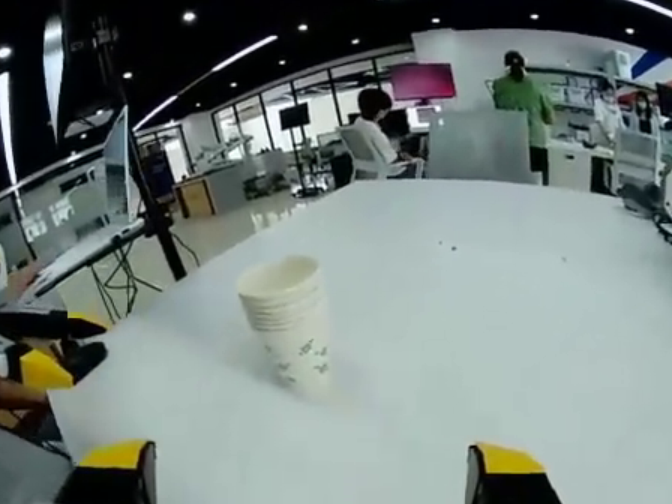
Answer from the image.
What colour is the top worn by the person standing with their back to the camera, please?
Green
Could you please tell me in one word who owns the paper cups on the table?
Unknown
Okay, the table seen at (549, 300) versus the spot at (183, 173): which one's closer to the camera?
the table seen at (549, 300)
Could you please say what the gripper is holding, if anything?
Nothing; it's empty.
